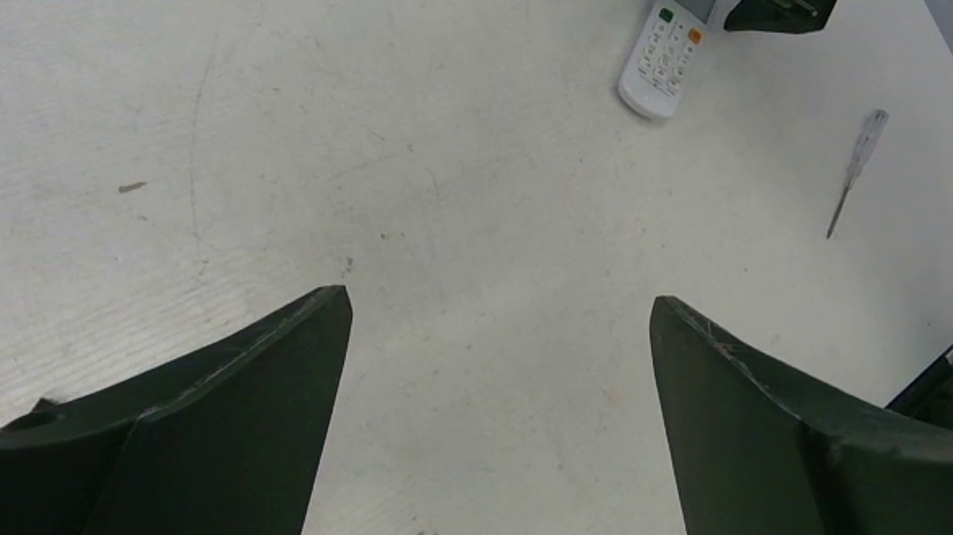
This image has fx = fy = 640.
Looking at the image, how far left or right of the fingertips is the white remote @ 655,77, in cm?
right 9.5
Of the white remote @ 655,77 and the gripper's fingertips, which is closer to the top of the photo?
the white remote @ 655,77
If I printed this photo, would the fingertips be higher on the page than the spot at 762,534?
yes
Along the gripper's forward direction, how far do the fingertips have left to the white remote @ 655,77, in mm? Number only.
286
